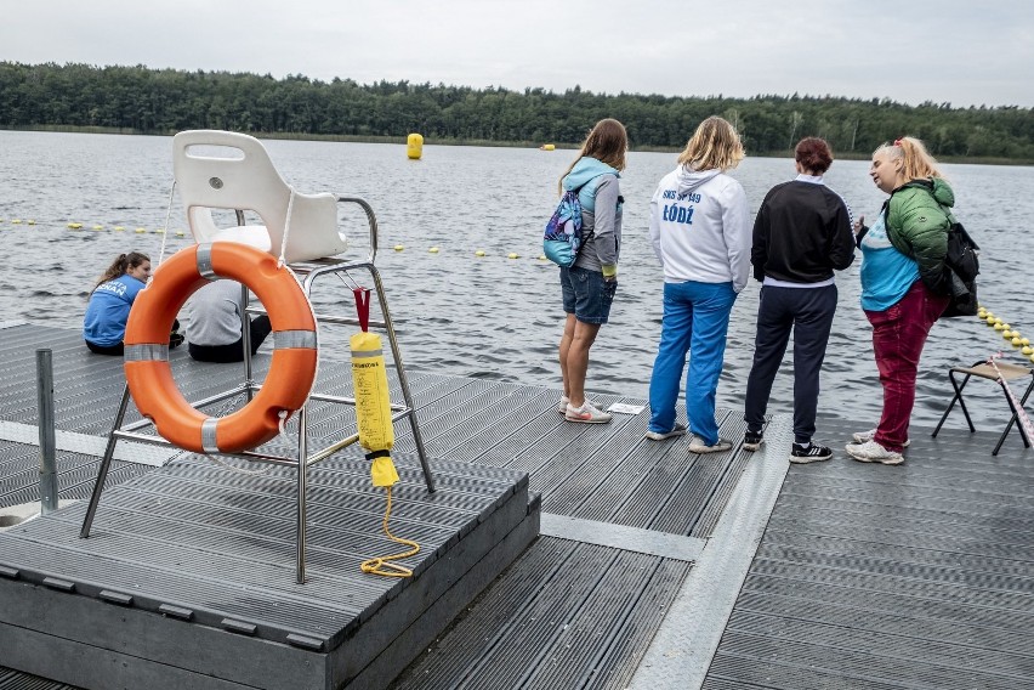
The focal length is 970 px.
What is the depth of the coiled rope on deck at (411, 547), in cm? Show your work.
Opposite edges: (390, 487), (363, 573)
Real span ≈ 26.1 cm
Apparent span = sqrt((390 - 363)^2 + (573 - 487)^2) = 90 px
Depth = focal length * real span / apparent span = 970 * 26.1 / 90 = 281.3 cm
